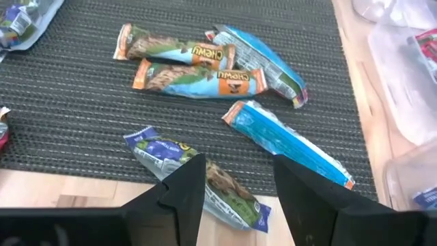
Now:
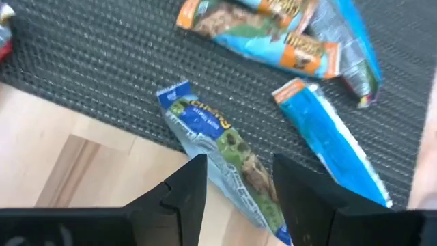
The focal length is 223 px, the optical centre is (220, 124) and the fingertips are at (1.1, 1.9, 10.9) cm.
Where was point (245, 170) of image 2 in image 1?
[209, 178]
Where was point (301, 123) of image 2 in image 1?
[251, 132]
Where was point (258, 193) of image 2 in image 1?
[224, 194]
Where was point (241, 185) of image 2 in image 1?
[211, 193]
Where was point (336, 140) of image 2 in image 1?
[285, 137]
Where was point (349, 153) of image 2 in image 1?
[299, 145]
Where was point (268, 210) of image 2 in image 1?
[238, 207]
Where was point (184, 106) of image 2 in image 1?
[148, 141]
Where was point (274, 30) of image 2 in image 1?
[208, 72]
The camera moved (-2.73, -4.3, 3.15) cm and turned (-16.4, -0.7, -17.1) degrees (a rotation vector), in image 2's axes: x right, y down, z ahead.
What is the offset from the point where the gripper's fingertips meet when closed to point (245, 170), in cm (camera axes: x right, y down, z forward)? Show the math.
Same point in image 1: (209, 178)
Lens distortion: small
Without the rotation = (209, 178) rotated by (16.4, 0.7, 17.1) degrees = (206, 109)
Shift in y = 109 - 170 = -61 px
Pixels from centre = 109 - 124 = -15 px
Depth = (focal length × move down - pixels from centre × move ahead) / shift = (223 × (-4.3) - (-15) × 3.15) / (-61) = (-958.9 - (-47.25)) / (-61) = -911.65 / (-61) = 14.9 cm
Right of the camera = (x - centre x) × depth / focal length = (245 - 220) × 14.9 / 223 = 1.7 cm
Down from the camera = (y - centre y) × depth / focal length = (170 - 124) × 14.9 / 223 = 3.1 cm
From the fingertips = (right, down, depth) - fingertips = (1.7, 3.1, 14.9) - (1.1, 1.9, 10.9) = (0.6, 1.2, 4.0) cm
Would the fingertips close on that exact spot? no
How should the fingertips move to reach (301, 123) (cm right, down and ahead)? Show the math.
Same point in image 1: (251, 132)
Lens distortion: small
Without the rotation = (251, 132) rotated by (16.4, 0.7, 17.1) degrees = (260, 78)
Shift in y = 78 - 123 = -45 px
Pixels from centre = 78 - 124 = -46 px
Depth = (focal length × move down - pixels from centre × move ahead) / shift = (223 × (-4.3) - (-46) × 3.15) / (-45) = (-958.9 - (-144.9)) / (-45) = -814 / (-45) = 18.1 cm
Right of the camera = (x - centre x) × depth / focal length = (301 - 220) × 18.1 / 223 = 6.6 cm
Down from the camera = (y - centre y) × depth / focal length = (123 - 124) × 18.1 / 223 = -0.1 cm
From the fingertips = (right, down, depth) - fingertips = (6.6, -0.1, 18.1) - (1.1, 1.9, 10.9) = (5.5, -2.0, 7.2) cm
Would the fingertips close on that exact spot? no
